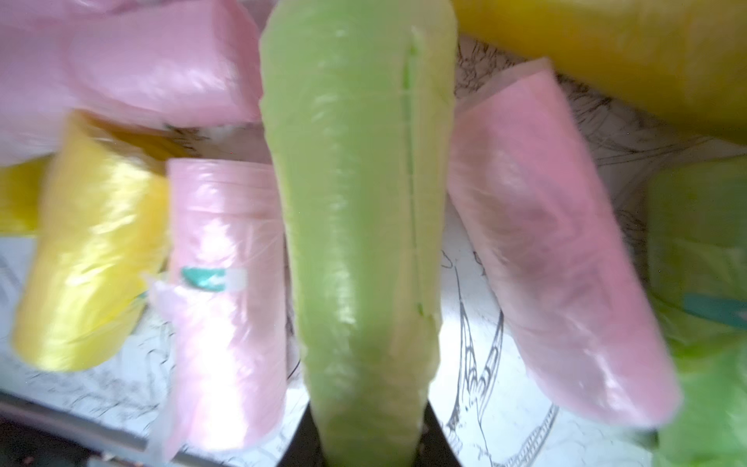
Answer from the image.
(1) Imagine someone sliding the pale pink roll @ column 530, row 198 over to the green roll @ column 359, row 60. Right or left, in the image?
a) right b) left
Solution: b
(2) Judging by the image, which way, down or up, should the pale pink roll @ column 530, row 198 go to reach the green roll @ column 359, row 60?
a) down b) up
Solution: b
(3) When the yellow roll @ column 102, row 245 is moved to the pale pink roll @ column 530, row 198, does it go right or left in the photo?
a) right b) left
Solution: a
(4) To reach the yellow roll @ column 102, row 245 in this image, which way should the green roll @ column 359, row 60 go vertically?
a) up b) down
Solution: b
